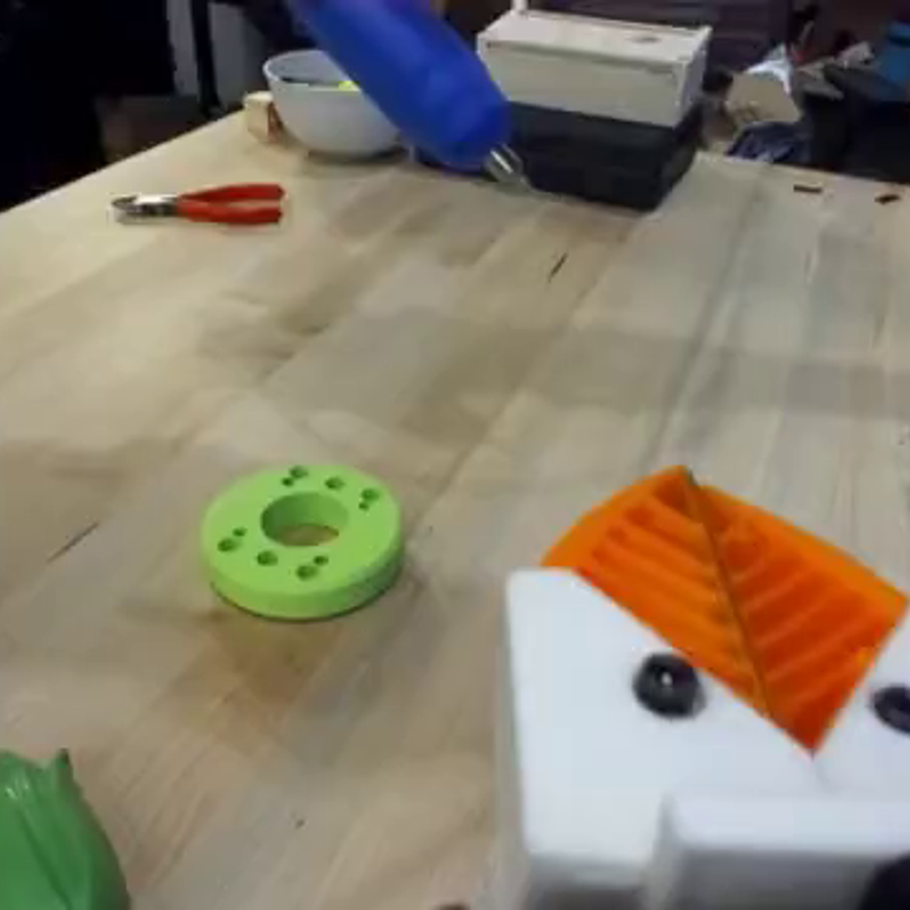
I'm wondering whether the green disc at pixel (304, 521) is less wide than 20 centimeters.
Yes.
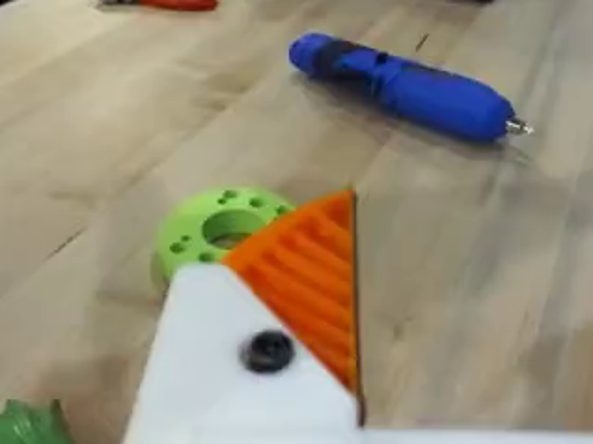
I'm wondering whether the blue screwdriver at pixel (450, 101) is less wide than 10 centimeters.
Yes.
